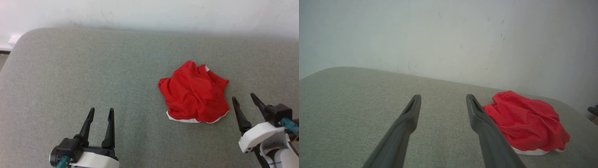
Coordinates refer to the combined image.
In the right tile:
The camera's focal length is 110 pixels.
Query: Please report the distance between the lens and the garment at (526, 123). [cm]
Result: 22.5 cm.
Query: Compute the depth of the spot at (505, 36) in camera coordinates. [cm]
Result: 51.8 cm.
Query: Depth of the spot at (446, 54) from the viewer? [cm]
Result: 55.6 cm.
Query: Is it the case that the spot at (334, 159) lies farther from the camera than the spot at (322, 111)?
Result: No.
